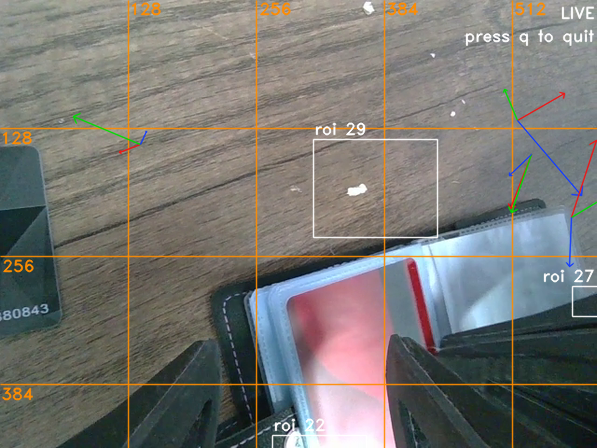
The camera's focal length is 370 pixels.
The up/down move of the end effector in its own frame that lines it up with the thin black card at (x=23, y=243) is 2.3 cm up.
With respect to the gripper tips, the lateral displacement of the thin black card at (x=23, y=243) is 8.1 cm left.
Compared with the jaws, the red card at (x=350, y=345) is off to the right.
